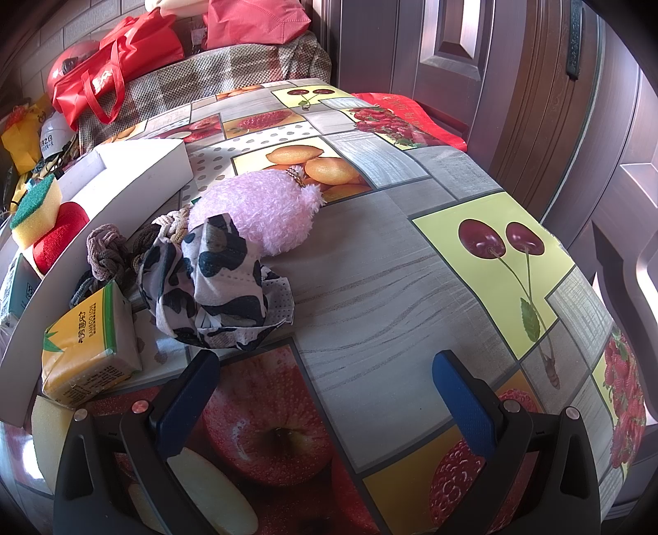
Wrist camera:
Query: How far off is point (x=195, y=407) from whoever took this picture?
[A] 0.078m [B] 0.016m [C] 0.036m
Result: A
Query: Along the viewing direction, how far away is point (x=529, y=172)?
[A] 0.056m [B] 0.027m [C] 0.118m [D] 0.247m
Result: D
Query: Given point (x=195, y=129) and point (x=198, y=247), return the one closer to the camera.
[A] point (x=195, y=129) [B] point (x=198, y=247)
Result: B
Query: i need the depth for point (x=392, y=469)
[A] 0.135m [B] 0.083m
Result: B
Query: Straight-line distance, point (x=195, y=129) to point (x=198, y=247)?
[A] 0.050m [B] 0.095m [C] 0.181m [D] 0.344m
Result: D
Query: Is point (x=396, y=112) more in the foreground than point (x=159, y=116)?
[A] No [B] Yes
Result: A
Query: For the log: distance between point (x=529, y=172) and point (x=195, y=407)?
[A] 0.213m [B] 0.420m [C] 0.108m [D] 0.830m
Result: B
